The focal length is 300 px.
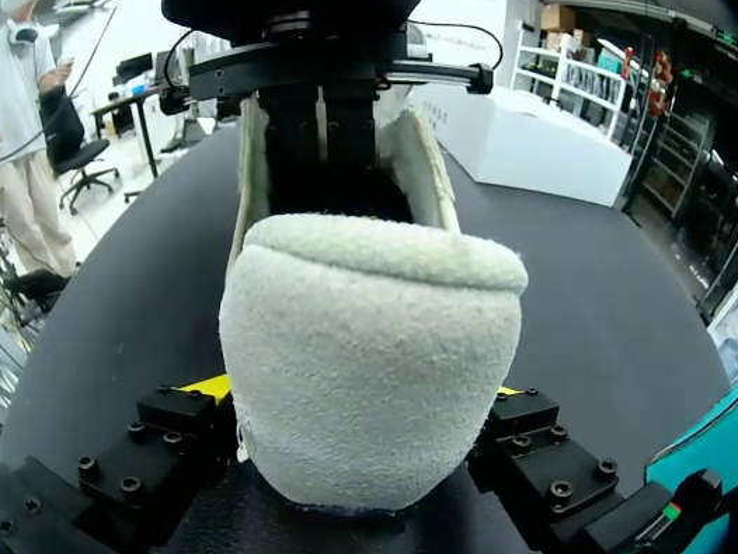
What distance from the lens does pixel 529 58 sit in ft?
10.460

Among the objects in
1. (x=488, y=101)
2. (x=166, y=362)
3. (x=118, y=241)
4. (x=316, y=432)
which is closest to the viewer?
(x=316, y=432)

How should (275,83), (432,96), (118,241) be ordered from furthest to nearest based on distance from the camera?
(432,96) → (118,241) → (275,83)

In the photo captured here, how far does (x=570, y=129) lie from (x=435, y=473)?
393 millimetres

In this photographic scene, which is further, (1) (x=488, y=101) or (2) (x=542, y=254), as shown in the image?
(1) (x=488, y=101)

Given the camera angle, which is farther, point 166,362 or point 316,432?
point 166,362

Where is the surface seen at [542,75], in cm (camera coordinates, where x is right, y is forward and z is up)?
(254.9, 297.8, 284.2)

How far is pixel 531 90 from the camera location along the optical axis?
3.495 metres

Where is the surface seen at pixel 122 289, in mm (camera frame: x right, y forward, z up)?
(-177, 160, -11)

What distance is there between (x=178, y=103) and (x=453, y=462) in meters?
0.177

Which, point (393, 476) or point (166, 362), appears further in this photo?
point (166, 362)

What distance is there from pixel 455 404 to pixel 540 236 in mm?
261

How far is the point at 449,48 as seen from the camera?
3012 millimetres

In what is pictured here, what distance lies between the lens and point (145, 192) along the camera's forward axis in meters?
0.258

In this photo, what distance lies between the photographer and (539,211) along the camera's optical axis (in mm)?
300

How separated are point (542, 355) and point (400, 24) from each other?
0.191 meters

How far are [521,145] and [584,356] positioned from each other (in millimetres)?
251

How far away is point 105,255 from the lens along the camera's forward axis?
182 millimetres

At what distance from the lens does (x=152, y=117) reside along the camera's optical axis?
1.589m

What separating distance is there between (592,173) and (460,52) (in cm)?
410.3

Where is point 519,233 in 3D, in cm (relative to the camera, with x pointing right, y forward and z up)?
(14.5, 25.7, 4.0)

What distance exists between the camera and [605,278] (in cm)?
22.4

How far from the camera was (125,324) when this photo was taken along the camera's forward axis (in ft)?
0.463
